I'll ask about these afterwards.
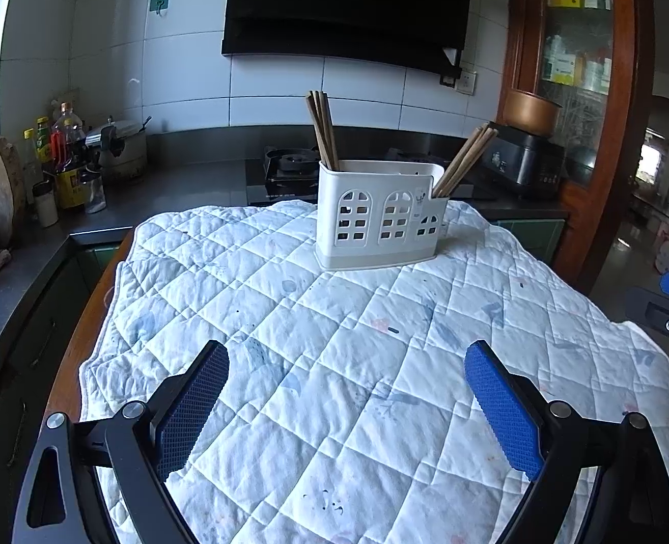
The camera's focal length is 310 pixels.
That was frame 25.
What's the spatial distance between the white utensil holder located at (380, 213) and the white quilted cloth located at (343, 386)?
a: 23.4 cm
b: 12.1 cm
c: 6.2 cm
a: 23.4 cm
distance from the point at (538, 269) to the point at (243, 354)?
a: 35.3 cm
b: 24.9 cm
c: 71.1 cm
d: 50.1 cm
d: 50.1 cm
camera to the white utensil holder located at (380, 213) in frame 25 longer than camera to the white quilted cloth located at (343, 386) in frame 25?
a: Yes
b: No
a: Yes
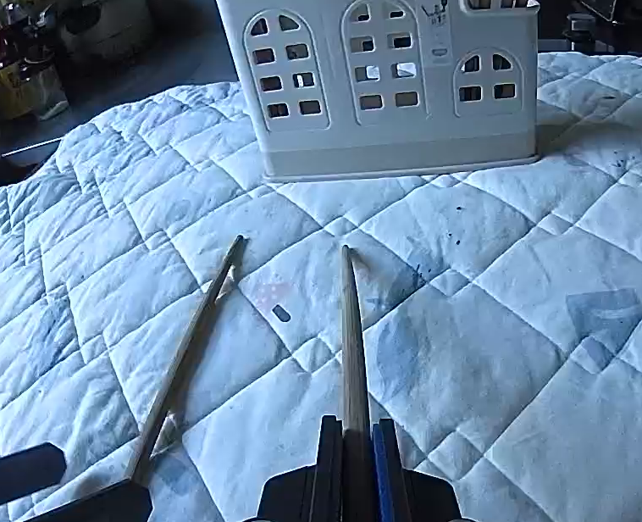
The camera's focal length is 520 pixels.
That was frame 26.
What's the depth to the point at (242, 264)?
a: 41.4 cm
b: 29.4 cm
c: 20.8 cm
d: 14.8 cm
b: 29.4 cm
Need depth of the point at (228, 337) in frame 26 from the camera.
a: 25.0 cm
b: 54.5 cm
a: 25.0 cm
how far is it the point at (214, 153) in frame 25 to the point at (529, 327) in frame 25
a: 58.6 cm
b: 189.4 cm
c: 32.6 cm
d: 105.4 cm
d: 105.4 cm
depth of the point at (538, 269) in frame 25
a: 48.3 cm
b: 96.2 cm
a: 48.3 cm
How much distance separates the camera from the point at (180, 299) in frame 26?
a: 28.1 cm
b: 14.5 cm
a: 28.1 cm
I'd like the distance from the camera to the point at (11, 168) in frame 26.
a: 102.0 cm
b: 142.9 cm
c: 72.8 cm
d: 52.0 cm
c: 72.8 cm
